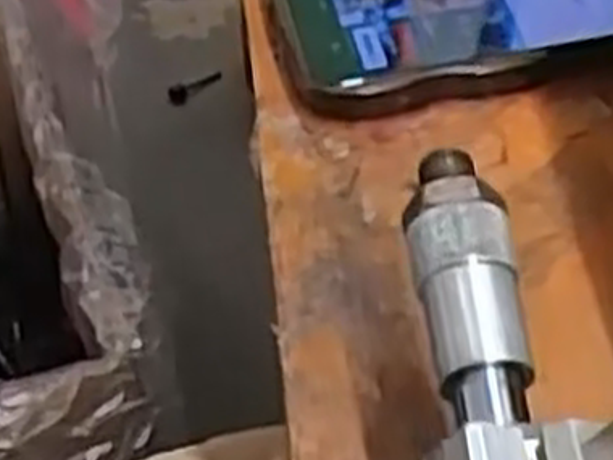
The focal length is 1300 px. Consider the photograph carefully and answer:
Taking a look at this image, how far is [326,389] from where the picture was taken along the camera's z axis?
35.0cm

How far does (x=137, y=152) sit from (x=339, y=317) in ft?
3.600

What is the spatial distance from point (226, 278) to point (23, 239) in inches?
24.44

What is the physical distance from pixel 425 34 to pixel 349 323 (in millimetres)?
103

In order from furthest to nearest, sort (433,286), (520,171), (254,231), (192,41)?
(254,231) > (192,41) > (520,171) > (433,286)

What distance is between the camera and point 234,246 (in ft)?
5.082

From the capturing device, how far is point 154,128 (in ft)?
4.606

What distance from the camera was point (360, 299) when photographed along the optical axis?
370 millimetres

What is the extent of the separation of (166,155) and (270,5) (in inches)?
40.52

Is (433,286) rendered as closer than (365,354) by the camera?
Yes

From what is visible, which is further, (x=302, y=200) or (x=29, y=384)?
(x=29, y=384)

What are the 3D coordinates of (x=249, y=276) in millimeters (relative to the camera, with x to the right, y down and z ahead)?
(-70, 57, 1584)

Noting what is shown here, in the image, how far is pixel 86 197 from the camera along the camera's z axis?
0.729 m

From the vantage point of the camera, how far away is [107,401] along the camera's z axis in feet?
2.128

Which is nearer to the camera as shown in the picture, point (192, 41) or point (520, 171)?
point (520, 171)

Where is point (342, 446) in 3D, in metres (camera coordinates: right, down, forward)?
(0.010, 0.057, 0.342)

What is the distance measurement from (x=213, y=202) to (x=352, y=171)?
1104mm

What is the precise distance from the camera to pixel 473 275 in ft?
0.937

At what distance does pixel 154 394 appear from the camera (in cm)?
66.6

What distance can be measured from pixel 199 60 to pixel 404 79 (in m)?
0.953

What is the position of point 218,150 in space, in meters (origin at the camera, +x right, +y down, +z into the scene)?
(-0.096, -0.087, 1.421)

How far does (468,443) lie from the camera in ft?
0.780

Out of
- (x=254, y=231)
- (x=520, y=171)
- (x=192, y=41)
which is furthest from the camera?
(x=254, y=231)
